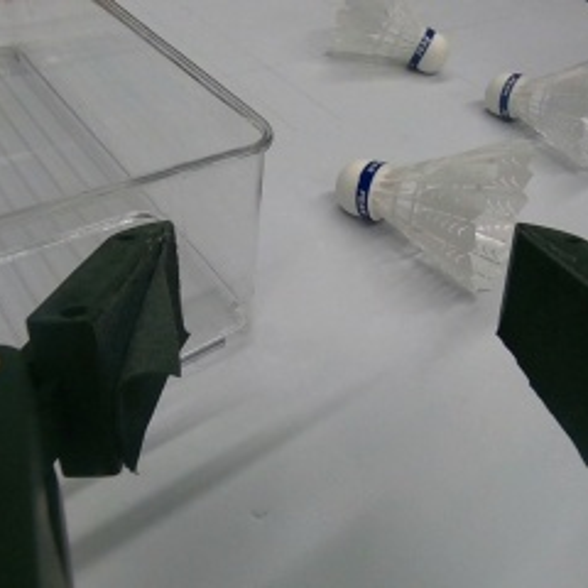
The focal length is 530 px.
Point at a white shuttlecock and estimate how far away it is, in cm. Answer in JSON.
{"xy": [569, 104], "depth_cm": 28.2}
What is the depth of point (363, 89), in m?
0.340
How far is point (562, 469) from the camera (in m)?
0.170
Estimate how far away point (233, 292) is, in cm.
17.2
